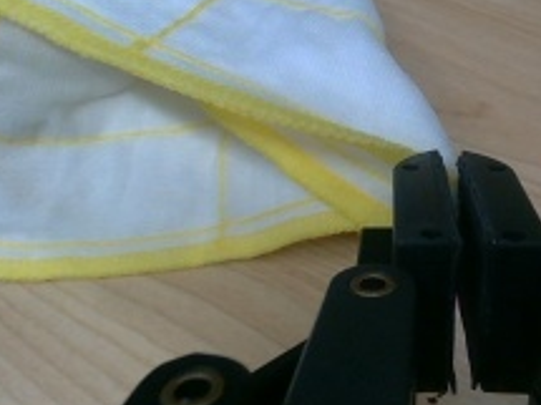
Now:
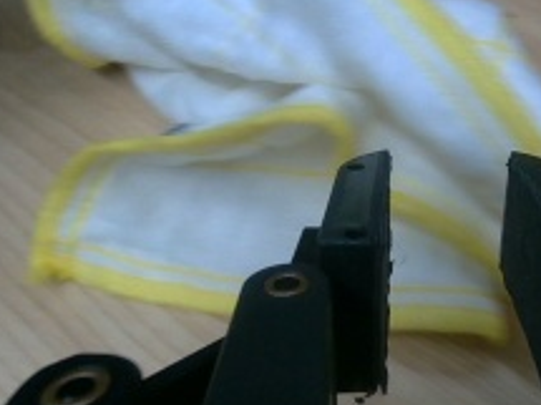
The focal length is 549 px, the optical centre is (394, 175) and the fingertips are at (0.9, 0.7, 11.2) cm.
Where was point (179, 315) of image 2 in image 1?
[68, 288]
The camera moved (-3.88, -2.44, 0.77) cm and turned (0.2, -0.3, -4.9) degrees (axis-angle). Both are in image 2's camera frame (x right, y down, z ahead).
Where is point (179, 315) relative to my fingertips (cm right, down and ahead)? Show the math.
Same point in image 1: (68, 288)
Lens distortion: small
Without the rotation = (68, 288) rotated by (-0.2, 0.3, 4.9) degrees = (63, 262)
Parallax in x = 63 - 179 = -116 px
Pixels from centre = 63 - 394 = -331 px
Depth = (focal length * move right - pixels from centre * move ahead) / parallax = (549 * (-3.88) - (-331) * 0.77) / (-116) = (-2130.12 - (-254.87)) / (-116) = -1875.25 / (-116) = 16.2 cm
Right of the camera = (x - centre x) * depth / focal length = (179 - 394) * 16.2 / 549 = -6.3 cm
Down from the camera = (y - centre y) * depth / focal length = (315 - 175) * 16.2 / 549 = 4.1 cm
Offset = (right, down, depth) - fingertips = (-6.3, 4.1, 16.2) - (0.9, 0.7, 11.2) = (-7.2, 3.4, 5.0) cm
Would closing now pinch that exact spot? no
